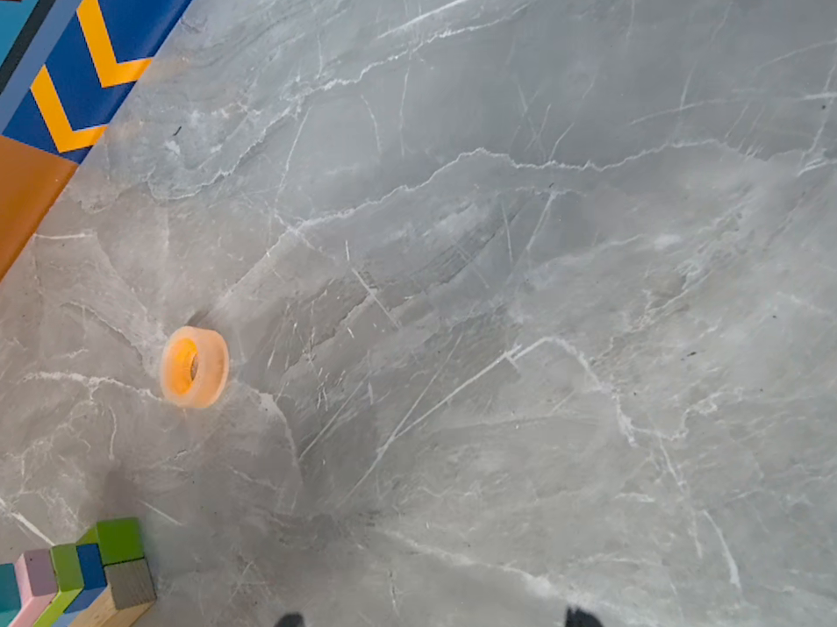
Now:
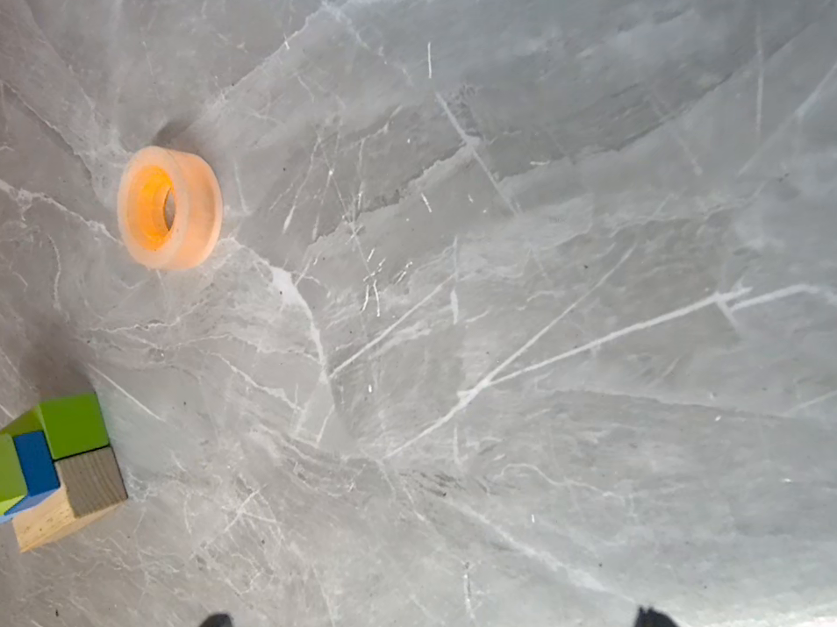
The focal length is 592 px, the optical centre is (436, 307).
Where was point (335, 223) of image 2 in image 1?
[298, 356]
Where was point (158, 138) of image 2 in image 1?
[188, 323]
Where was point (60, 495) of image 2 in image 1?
[107, 594]
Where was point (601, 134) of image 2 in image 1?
[438, 275]
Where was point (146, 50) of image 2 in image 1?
[182, 271]
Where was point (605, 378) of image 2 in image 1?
[457, 417]
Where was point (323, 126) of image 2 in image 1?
[289, 298]
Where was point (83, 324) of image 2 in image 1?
[130, 466]
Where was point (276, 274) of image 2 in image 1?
[263, 398]
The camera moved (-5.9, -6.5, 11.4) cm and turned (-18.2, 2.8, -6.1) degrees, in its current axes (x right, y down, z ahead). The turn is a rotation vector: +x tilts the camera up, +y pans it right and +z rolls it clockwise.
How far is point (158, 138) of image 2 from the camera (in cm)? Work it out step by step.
Match in image 1: (188, 323)
Lens distortion: small, but non-square pixels can throw off triangulation
Estimated depth: about 29.1 cm
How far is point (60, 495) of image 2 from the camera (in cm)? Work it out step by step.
Match in image 1: (107, 594)
Lens distortion: small, but non-square pixels can throw off triangulation
Estimated depth: about 29.7 cm
